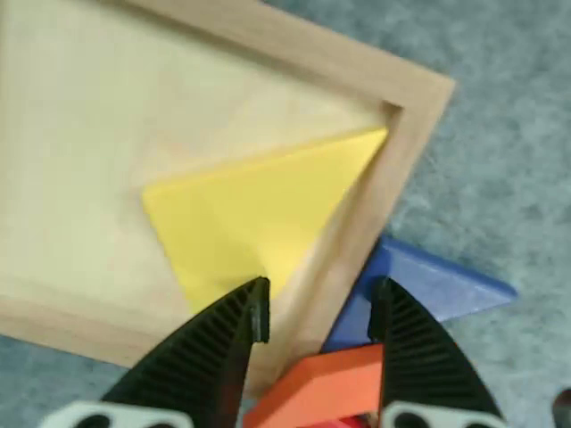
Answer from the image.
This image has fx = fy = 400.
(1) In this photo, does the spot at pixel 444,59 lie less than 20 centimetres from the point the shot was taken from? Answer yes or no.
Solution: Yes.
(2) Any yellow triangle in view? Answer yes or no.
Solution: Yes.
